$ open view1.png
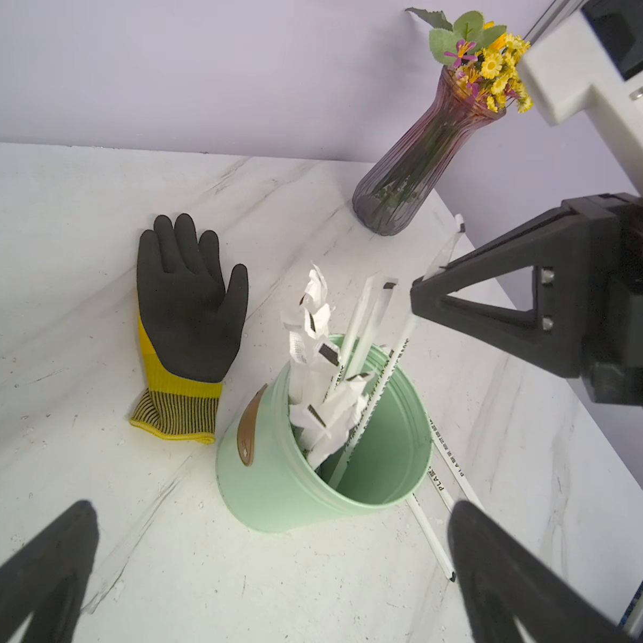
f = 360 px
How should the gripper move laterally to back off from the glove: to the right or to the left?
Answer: right
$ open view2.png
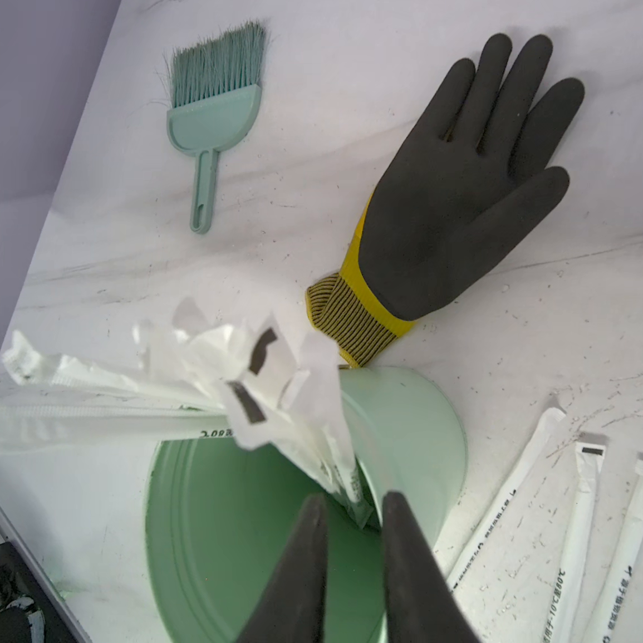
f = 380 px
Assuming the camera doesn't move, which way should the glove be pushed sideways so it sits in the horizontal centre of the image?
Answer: left
